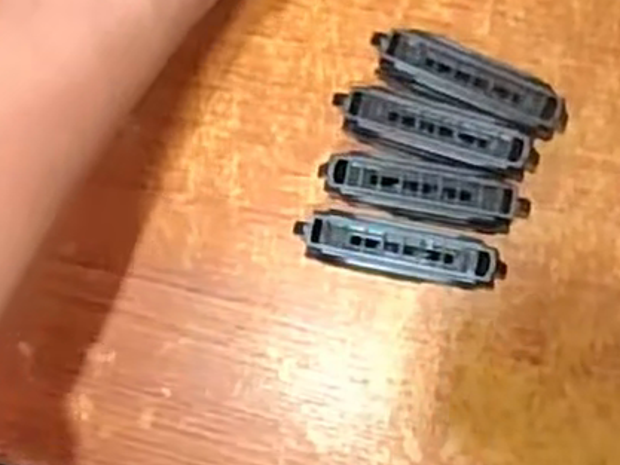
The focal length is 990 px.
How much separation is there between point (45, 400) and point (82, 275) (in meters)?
0.056

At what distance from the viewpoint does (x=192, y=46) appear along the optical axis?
0.434 metres

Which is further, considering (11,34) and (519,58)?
(519,58)

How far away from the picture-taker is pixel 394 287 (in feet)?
1.348

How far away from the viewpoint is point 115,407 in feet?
1.350

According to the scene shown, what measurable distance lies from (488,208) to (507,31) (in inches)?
3.18

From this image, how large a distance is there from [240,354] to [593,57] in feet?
0.632

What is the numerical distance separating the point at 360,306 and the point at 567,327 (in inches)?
3.33

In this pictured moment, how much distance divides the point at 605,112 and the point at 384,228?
0.106m

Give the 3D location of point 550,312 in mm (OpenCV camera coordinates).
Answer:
(98, 33, 402)

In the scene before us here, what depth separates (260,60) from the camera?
42.9cm

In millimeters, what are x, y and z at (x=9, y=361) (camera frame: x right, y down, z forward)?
(-127, 55, 414)

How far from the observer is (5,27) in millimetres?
319

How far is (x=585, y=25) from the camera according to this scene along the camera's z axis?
41.7 cm

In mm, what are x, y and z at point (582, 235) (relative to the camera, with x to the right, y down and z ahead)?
(111, 1, 405)

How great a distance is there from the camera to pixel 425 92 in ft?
1.309

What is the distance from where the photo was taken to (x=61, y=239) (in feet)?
1.382

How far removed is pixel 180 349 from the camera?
1.359 feet

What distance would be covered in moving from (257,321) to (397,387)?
2.53 inches

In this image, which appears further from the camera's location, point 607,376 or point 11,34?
point 607,376
